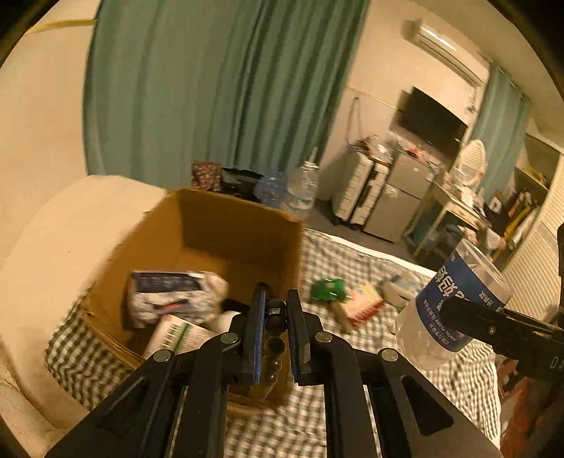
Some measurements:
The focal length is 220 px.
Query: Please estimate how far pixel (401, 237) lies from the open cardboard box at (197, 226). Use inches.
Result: about 85.0 inches
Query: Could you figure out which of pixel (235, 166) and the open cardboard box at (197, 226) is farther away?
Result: pixel (235, 166)
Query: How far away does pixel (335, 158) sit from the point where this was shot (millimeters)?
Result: about 1856 millimeters
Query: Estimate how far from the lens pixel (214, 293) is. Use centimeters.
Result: about 29.6 centimeters
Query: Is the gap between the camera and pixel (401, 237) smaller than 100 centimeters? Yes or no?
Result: no
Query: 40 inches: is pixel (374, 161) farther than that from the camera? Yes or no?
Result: yes
